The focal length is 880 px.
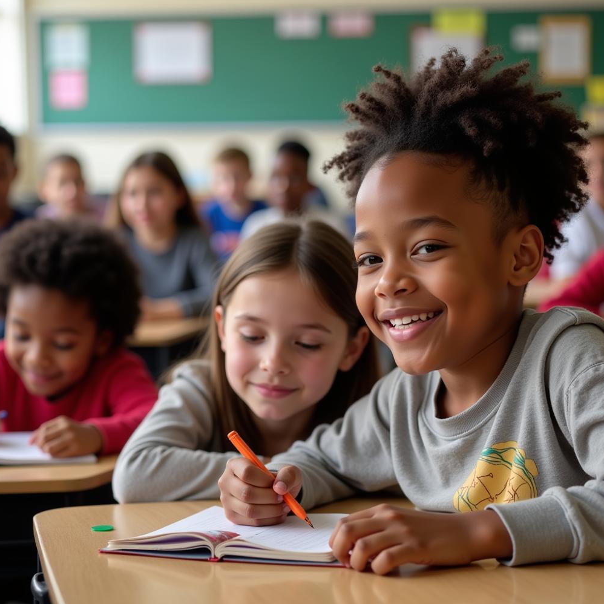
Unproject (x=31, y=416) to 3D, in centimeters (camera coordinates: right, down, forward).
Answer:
(-66, 28, 214)

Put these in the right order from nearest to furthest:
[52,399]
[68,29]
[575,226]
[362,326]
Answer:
1. [362,326]
2. [52,399]
3. [575,226]
4. [68,29]

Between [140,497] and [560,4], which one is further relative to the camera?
[560,4]

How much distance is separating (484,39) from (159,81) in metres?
2.65

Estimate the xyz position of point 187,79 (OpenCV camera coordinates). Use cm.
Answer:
(-93, -181, 716)

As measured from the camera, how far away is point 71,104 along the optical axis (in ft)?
23.2

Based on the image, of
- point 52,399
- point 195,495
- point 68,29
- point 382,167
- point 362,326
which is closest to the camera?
point 382,167

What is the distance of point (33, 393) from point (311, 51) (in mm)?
5561

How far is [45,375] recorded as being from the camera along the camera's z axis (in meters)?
2.03

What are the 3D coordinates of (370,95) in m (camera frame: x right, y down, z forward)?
(0.10, -0.30, 1.28)

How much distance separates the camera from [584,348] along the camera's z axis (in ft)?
3.58

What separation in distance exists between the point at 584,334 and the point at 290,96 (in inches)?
247

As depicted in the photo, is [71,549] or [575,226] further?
[575,226]

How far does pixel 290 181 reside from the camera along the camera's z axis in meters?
5.22

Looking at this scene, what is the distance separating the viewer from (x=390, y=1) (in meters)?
7.10

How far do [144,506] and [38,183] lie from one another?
237 inches

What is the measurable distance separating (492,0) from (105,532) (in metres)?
6.74

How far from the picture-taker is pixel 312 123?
7.16m

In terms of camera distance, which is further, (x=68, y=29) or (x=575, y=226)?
(x=68, y=29)

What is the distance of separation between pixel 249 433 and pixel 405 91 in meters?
0.75

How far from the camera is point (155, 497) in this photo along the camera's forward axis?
4.69 ft

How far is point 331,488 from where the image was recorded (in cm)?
136

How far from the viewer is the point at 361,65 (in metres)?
7.16
